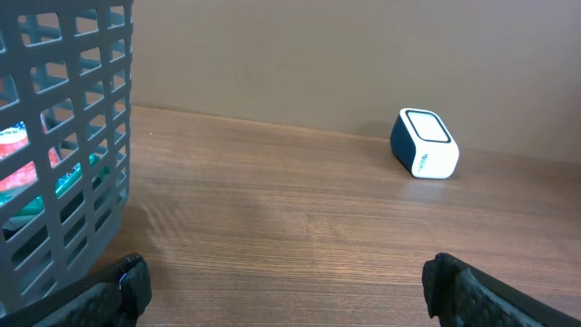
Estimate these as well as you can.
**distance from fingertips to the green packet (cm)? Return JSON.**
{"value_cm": 18.0}

